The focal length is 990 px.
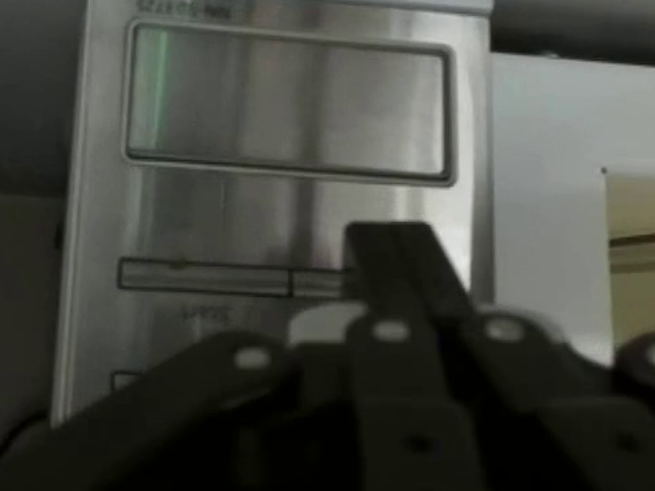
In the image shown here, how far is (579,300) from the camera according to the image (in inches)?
9.72

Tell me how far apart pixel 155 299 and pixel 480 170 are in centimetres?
7.3

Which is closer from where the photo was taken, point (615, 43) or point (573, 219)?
point (573, 219)

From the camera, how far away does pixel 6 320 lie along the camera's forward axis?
51.7 centimetres

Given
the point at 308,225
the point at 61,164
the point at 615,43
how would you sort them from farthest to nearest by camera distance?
the point at 61,164, the point at 615,43, the point at 308,225

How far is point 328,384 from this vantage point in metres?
0.13

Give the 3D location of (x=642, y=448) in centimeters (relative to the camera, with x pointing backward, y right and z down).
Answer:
(-10.2, 3.0, 2.0)

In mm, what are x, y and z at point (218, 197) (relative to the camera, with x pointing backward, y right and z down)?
(-196, -22, -10)

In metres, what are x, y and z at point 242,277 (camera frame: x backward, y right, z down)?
(-0.195, -0.017, 0.006)

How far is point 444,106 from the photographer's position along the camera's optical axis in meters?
0.21

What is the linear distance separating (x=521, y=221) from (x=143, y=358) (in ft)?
0.34

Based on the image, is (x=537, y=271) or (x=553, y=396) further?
(x=537, y=271)

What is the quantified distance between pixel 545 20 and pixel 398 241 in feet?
0.45

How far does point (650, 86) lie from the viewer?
0.861 feet

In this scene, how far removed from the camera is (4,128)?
15.46 inches

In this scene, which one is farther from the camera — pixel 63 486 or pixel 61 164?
pixel 61 164

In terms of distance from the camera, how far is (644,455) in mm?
101

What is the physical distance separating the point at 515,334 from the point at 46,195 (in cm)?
43.9

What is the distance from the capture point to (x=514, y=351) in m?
0.13

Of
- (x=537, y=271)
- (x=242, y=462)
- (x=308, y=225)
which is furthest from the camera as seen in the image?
(x=537, y=271)

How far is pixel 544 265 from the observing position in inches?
9.67

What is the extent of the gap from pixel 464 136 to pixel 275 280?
51mm

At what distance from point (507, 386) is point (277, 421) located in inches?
1.07
